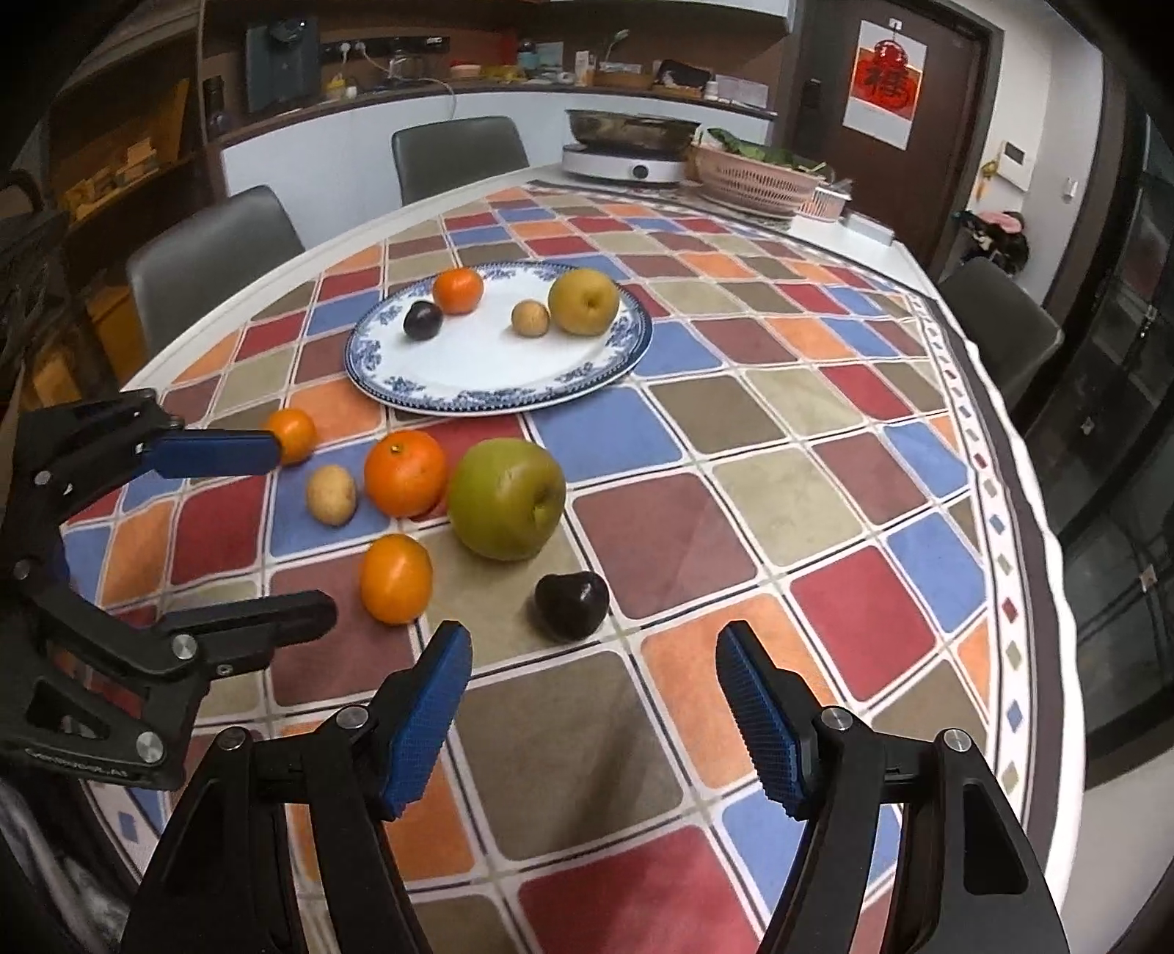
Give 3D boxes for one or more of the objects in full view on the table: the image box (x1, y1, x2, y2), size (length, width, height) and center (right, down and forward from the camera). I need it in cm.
1. green apple: [448, 438, 566, 561], [4.3, 3.6, 4.5], [-3.2, 1.6, 17.9] cm

